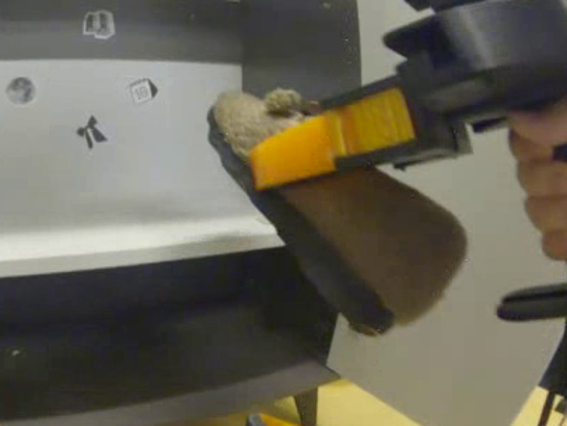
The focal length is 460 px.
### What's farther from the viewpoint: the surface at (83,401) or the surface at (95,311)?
the surface at (95,311)

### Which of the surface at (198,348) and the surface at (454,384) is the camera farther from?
the surface at (198,348)

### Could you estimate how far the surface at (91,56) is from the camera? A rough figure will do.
513 millimetres

